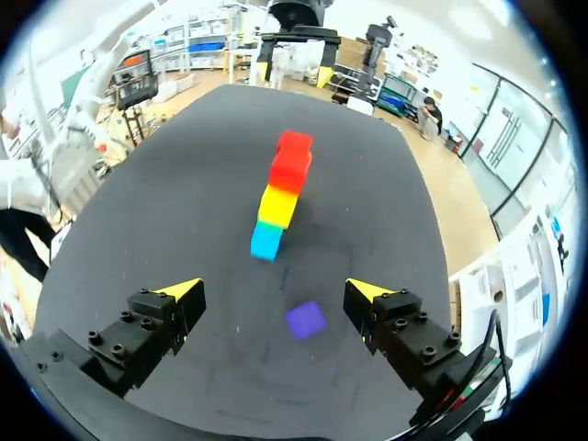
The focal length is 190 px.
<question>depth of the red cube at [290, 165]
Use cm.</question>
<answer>16.0 centimeters.</answer>
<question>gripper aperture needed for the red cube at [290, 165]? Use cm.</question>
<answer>3.1 centimeters</answer>
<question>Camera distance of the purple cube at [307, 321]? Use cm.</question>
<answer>About 16.5 centimeters.</answer>
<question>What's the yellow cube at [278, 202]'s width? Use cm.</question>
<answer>3.1 centimeters, roughly.</answer>
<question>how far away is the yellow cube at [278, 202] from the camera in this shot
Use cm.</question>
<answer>I'd say 17.4 centimeters.</answer>
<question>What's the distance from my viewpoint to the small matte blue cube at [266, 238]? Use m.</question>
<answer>Approximately 0.212 meters.</answer>
